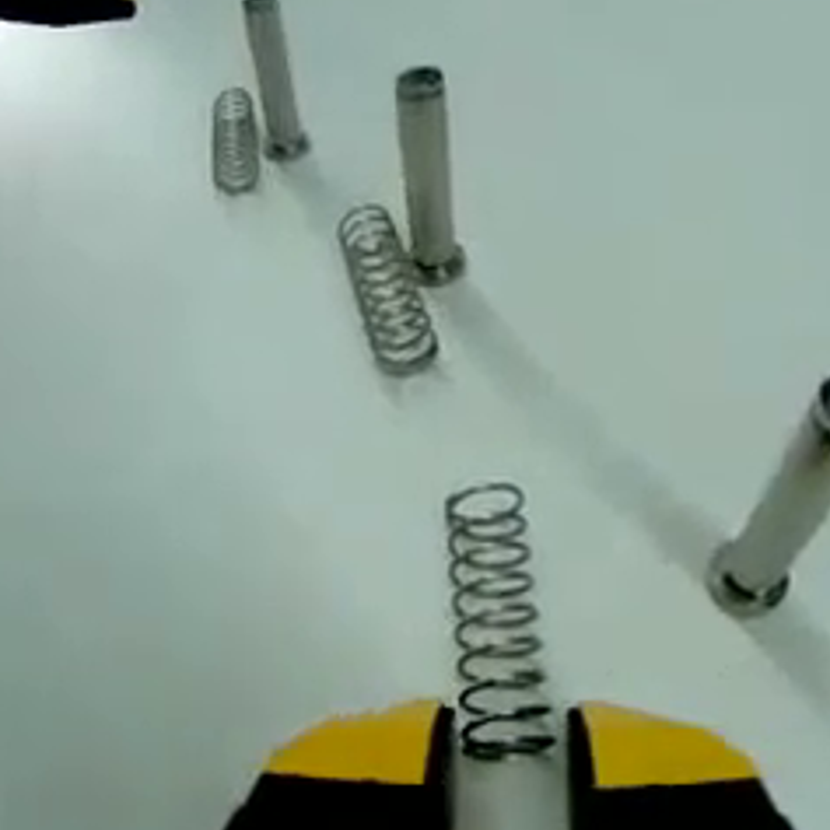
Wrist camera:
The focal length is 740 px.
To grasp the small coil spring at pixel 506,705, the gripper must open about 1.6 centimeters.
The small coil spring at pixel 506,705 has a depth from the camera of 12.3 centimeters.
